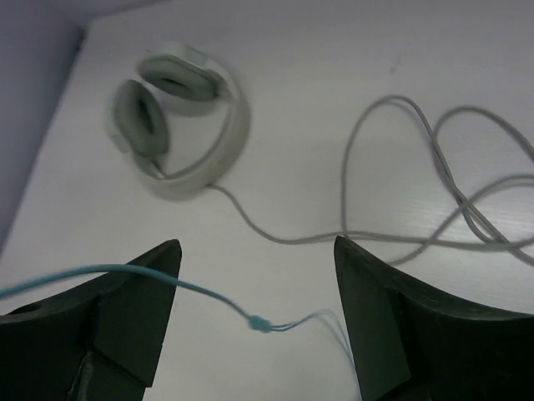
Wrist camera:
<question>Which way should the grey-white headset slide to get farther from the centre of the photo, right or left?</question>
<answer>left</answer>
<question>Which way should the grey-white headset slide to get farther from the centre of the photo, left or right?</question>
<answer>left</answer>
